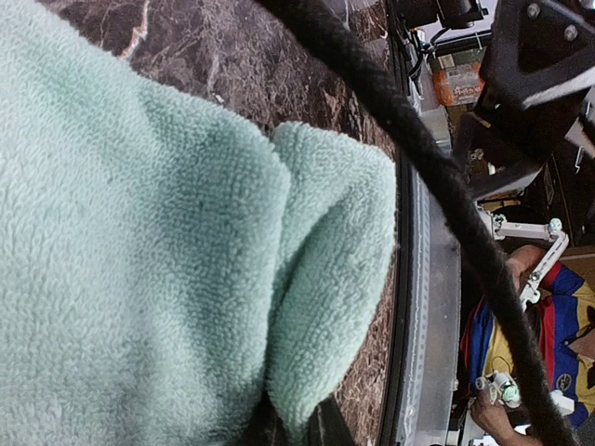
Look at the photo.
Am I right that the spot at [68, 149] is closer to the camera than the spot at [380, 234], or not? Write 1 for yes and 0 for no. 1
What distance is there between the spot at [240, 203] and the spot at [315, 233] in centimetres? Answer in a sentence. That's roughly 2.1 cm.
What distance separates the spot at [68, 149] from the spot at [374, 266] in centimetres? Answer in a sentence. That's roughly 7.9 cm.
